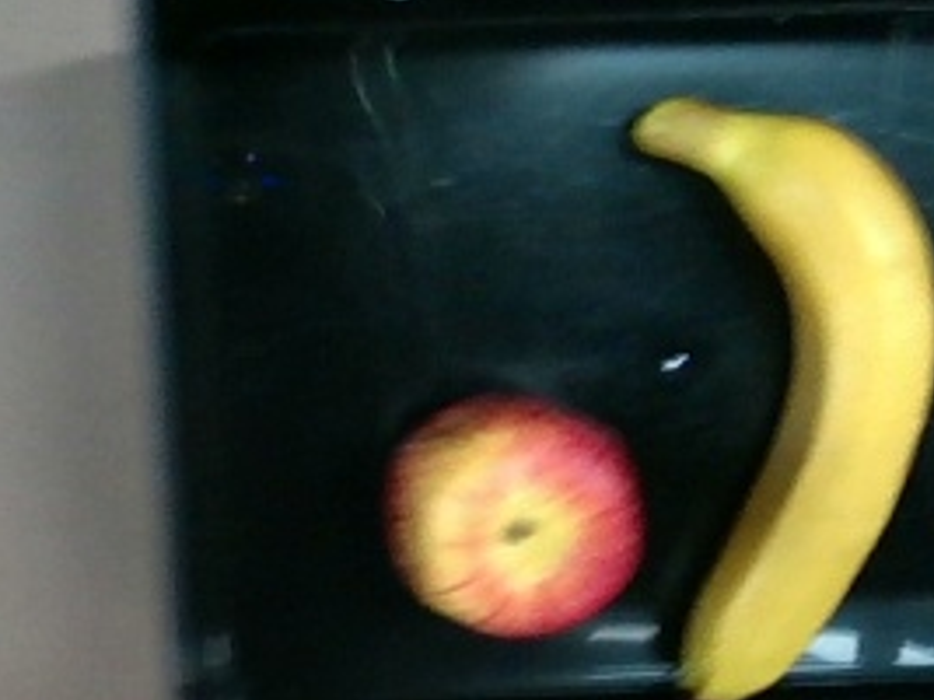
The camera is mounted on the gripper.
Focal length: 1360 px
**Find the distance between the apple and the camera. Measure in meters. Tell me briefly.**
The z-distance from the camera to the apple is 0.383 metres.

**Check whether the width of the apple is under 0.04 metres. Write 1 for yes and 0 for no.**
0

